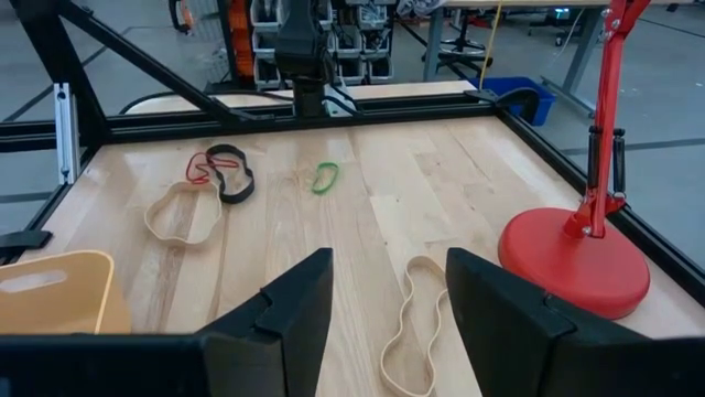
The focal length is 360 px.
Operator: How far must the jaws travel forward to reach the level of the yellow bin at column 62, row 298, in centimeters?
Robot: 16.9 centimeters.
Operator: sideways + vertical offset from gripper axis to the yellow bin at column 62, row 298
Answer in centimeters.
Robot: 27.4 centimeters to the left / 13.8 centimeters down.
